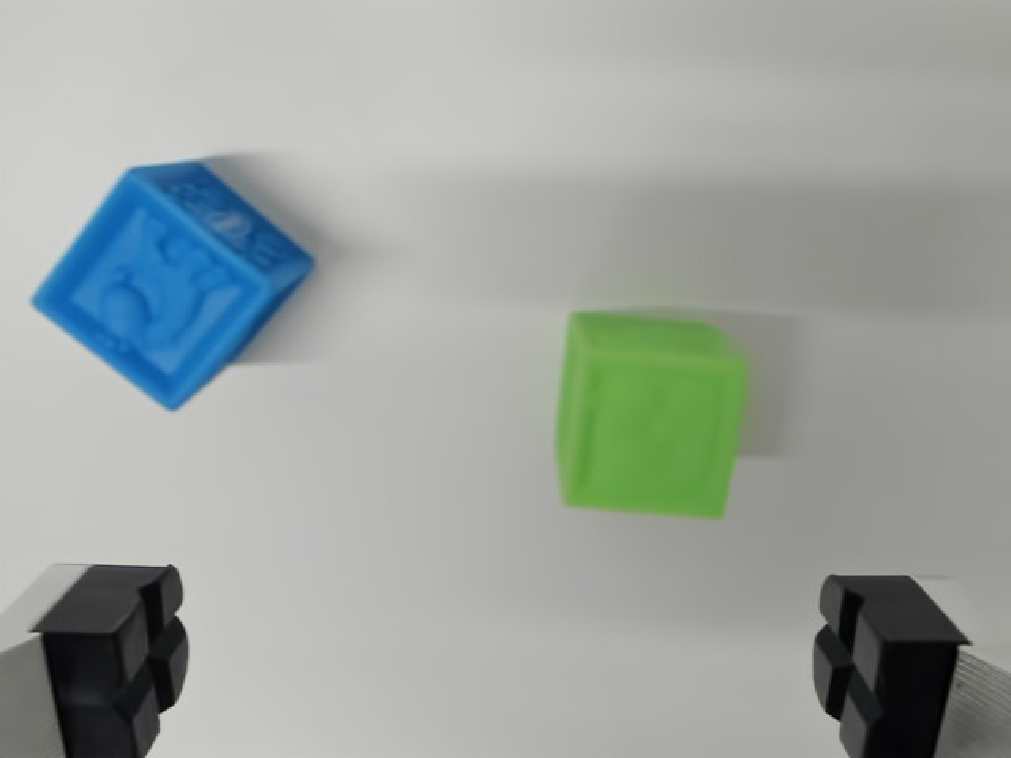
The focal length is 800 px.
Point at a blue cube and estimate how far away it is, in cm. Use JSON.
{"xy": [177, 272], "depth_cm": 24.6}
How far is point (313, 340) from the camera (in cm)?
30.0
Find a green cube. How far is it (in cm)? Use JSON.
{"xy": [654, 387], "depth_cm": 25.1}
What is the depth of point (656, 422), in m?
0.26
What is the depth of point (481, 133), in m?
0.28
